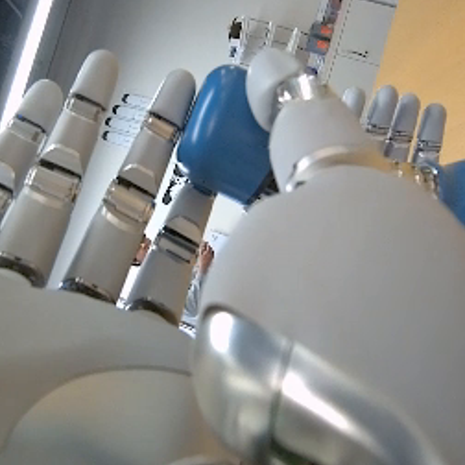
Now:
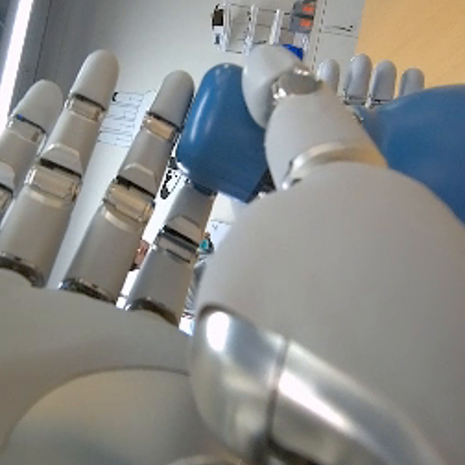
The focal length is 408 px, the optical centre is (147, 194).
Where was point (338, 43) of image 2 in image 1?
[353, 68]
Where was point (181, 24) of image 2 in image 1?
[198, 34]
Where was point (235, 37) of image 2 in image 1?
[250, 51]
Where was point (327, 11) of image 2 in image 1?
[344, 36]
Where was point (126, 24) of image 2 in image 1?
[143, 28]
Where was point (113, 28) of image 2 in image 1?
[130, 30]
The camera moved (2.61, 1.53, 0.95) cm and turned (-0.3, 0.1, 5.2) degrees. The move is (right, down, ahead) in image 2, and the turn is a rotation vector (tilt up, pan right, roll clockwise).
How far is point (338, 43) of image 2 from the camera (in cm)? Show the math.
Match in image 1: (353, 68)
Lens distortion: small, but non-square pixels can throw off triangulation
Depth ≈ 294.6 cm
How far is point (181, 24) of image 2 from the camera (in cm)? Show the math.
Match in image 1: (198, 34)
Lens distortion: small, but non-square pixels can throw off triangulation
Depth ≈ 356.3 cm
